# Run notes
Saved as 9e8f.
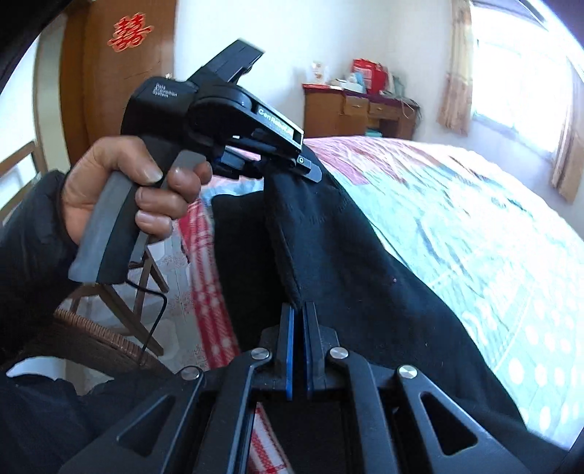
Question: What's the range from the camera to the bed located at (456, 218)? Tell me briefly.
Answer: I'd say 32.6 cm.

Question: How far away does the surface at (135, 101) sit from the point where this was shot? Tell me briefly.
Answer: 7.5 cm, roughly.

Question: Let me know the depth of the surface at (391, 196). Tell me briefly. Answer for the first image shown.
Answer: Depth: 34.8 cm.

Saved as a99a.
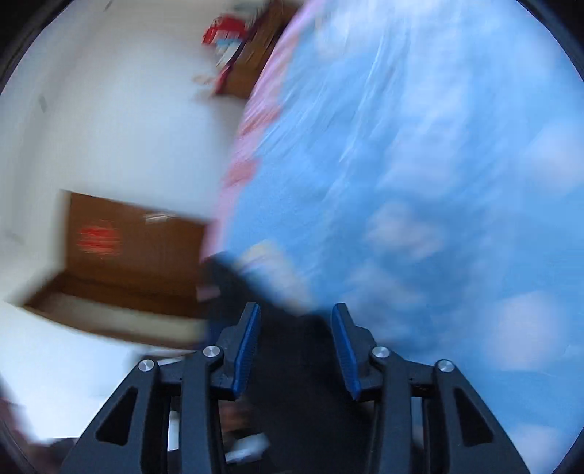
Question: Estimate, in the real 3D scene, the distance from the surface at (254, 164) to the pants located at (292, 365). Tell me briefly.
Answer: I get 33.6 cm.

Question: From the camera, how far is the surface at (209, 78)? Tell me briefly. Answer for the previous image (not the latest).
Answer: About 10.5 cm from the camera.

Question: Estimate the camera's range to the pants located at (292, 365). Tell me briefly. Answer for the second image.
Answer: Roughly 16.6 cm from the viewpoint.

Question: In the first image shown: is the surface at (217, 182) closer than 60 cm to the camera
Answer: Yes

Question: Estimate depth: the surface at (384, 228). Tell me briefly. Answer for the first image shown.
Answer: Approximately 27.8 cm.

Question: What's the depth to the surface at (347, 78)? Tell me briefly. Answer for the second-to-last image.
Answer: The surface at (347, 78) sits about 174.3 cm away.

